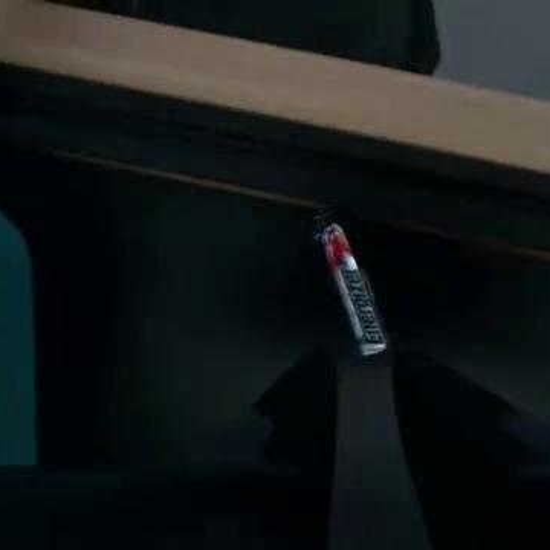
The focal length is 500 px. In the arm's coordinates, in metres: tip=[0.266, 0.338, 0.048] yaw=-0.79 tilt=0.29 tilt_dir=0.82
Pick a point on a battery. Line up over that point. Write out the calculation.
Battery: at (346, 269)
Spot straight below the gripper: (353, 339)
Error right in the image ≈ -0.002 m
Error up in the image ≈ 0.020 m
Image right, in the arm's axes = (cos(yaw), sin(yaw)) = (cos(-0.79), sin(-0.79)) = (0.704, -0.710)
Image up, in the arm's axes = (-sin(yaw), cos(yaw)) = (0.710, 0.704)
Move = error right × image right + error up × image up = -0.002 × (0.704, -0.710) + 0.020 × (0.710, 0.704) = (0.013, 0.015) m
New position = tip + move = (0.266, 0.338) + (0.013, 0.015) = (0.279, 0.353) m
Length of the move = √(0.013² + 0.015²) = 0.01985 m
Lined up already (within 0.02 m)? 0.01985 < 0.02, so yes
